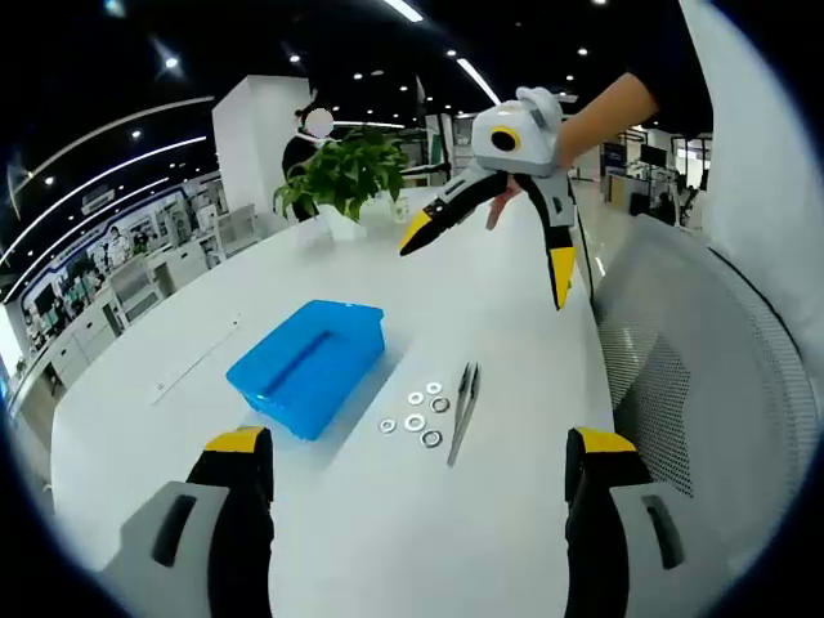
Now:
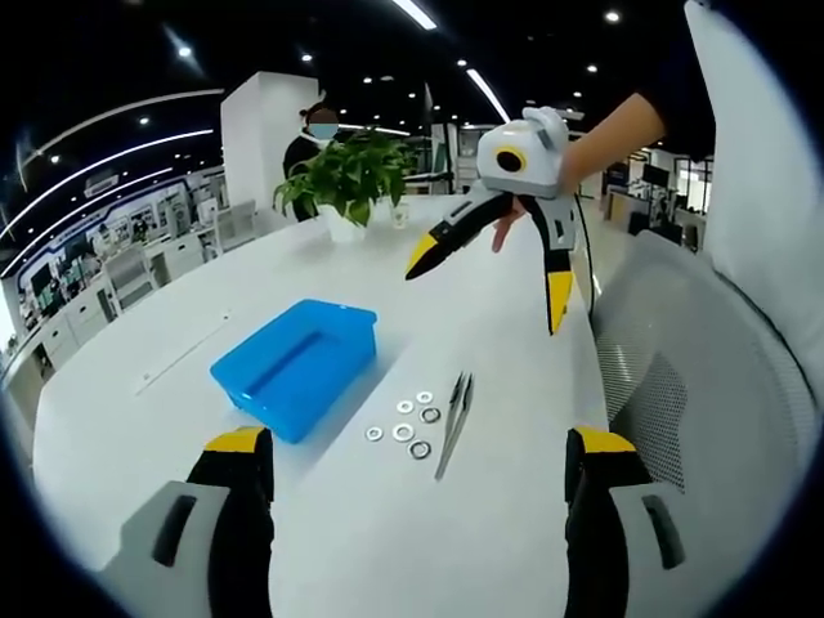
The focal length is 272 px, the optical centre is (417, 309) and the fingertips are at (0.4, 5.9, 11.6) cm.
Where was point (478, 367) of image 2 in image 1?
[485, 355]
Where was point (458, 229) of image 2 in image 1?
[453, 207]
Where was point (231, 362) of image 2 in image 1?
[245, 366]
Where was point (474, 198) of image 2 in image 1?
[468, 177]
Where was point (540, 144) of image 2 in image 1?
[533, 124]
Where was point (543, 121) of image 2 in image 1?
[536, 101]
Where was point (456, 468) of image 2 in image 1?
[466, 458]
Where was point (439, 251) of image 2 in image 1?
[433, 228]
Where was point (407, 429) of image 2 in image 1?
[418, 419]
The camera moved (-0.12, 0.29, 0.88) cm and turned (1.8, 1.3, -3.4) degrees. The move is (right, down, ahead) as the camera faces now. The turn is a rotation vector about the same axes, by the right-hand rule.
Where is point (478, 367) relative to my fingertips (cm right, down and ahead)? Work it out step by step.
In image 1: (485, 355)
Lens distortion: small
With the camera's turn undone = (485, 355) rotated by (-1.8, -1.3, 3.4) degrees = (476, 367)
Parallax in x = 476 - 478 = -2 px, too small to triangulate
Estimated depth: about 29.1 cm
Right of the camera: about 6.7 cm
Down from the camera: about 6.4 cm
From the fingertips = (right, down, depth) - fingertips = (6.7, 6.4, 29.1) - (0.4, 5.9, 11.6) = (6.3, 0.5, 17.5) cm
Between the fingers? no
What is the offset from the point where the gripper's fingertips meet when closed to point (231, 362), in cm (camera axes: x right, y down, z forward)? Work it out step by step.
In image 1: (245, 366)
Lens distortion: too large to triangulate
Estimated depth: about 24.3 cm
Right of the camera: about -20.5 cm
Down from the camera: about 5.8 cm
From the fingertips = (right, down, depth) - fingertips = (-20.5, 5.8, 24.3) - (0.4, 5.9, 11.6) = (-20.9, -0.1, 12.7) cm
Between the fingers? no
